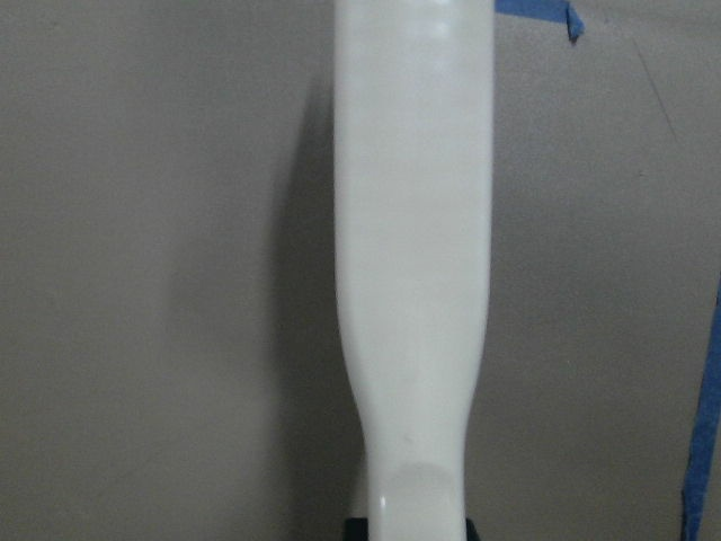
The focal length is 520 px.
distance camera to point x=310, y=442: 226 mm.
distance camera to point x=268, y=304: 229 mm.
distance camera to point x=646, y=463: 220 mm.
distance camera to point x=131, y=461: 229 mm.
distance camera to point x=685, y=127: 224 mm.
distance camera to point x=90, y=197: 233 mm.
